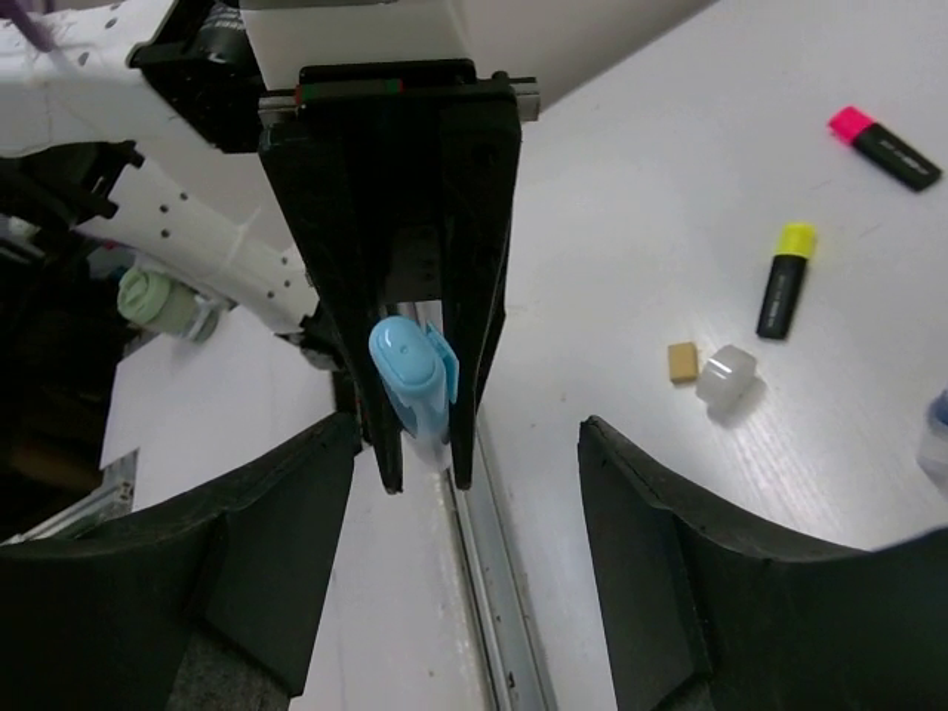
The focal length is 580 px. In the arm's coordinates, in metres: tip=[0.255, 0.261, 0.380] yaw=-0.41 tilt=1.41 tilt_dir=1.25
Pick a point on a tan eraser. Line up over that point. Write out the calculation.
Tan eraser: pixel (683, 354)
Spot straight below the gripper: (709, 594)
Error right in the picture ≈ 0.014 m, ignoring height (the point only appears left of the landing spot because of the viewpoint)
Error up in the picture ≈ 0.191 m
Picture right, in the arm's axes = (cos(yaw), sin(yaw)) = (cos(-0.41), sin(-0.41)) = (0.917, -0.399)
Picture up, in the arm's axes = (-sin(yaw), cos(yaw)) = (0.399, 0.917)
Move = error right × picture right + error up × picture up = 0.014 × (0.917, -0.399) + 0.191 × (0.399, 0.917) = (0.089, 0.170) m
New position = tip + move = (0.255, 0.261) + (0.089, 0.170) = (0.344, 0.431) m
Distance to move = √(0.089² + 0.170²) = 0.192 m
Already lined up (within 0.02 m)? 0.192 ≥ 0.02, so no
